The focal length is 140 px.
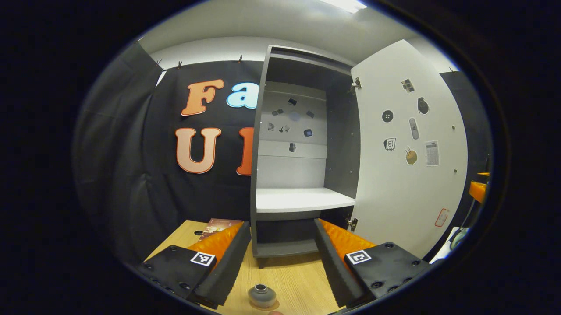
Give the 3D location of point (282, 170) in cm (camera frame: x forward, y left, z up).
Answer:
(66.1, -1.2, -6.3)

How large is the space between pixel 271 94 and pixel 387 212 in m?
0.76

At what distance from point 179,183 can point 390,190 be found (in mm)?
1051

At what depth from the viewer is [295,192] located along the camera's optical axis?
57.6cm

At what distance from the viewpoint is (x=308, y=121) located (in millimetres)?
690

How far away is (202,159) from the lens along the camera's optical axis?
0.74m

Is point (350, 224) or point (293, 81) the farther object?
point (293, 81)

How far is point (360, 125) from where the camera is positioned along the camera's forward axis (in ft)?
1.40

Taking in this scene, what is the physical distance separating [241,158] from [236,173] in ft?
0.35

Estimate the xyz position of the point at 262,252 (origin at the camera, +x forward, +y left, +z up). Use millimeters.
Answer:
(375, 61, -367)

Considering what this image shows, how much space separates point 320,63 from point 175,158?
98.1 cm

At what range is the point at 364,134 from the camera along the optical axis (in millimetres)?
409

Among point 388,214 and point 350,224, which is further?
point 350,224

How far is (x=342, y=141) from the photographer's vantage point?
1.840 ft

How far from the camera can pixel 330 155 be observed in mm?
659

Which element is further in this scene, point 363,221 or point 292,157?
point 292,157

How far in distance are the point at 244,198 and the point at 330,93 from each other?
0.85 meters

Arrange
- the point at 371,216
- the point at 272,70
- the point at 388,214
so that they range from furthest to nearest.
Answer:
the point at 272,70 > the point at 371,216 > the point at 388,214

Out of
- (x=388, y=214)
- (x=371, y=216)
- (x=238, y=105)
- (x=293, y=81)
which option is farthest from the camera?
(x=238, y=105)

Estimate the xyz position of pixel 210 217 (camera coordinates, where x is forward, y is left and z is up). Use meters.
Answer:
(0.755, 0.456, -0.440)

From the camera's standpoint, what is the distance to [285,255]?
14.54 inches

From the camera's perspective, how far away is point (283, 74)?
0.55m

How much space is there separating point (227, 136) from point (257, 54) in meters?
0.85
